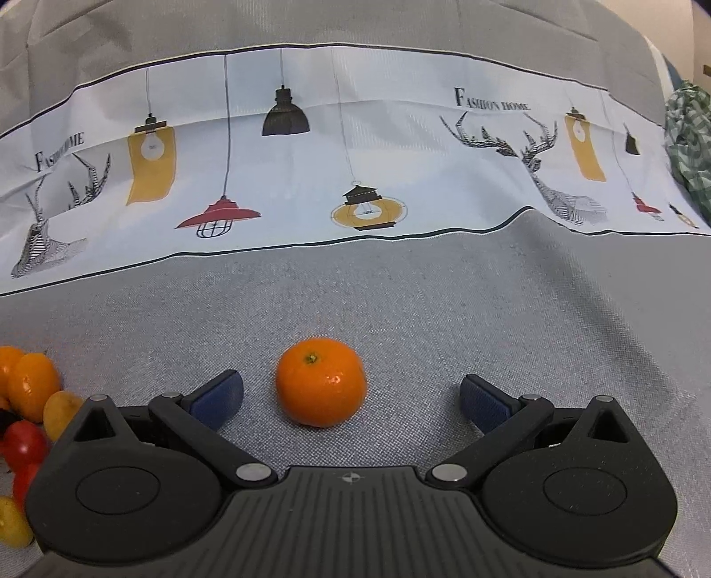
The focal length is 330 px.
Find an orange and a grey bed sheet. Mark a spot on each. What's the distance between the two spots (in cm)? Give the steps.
Orange: at (322, 386), depth ≈ 12.3 cm
Grey bed sheet: at (554, 311), depth ≈ 17.9 cm
Difference across the image ≈ 13.9 cm
Depth difference = 17.9 - 12.3 = 5.6 cm
Total distance = sqrt(difference across the image^2 + depth difference^2) = sqrt(13.9^2 + 5.6^2) = 15.0 cm
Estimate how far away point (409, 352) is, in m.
0.16
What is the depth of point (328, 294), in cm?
19.8
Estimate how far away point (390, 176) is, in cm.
33.1
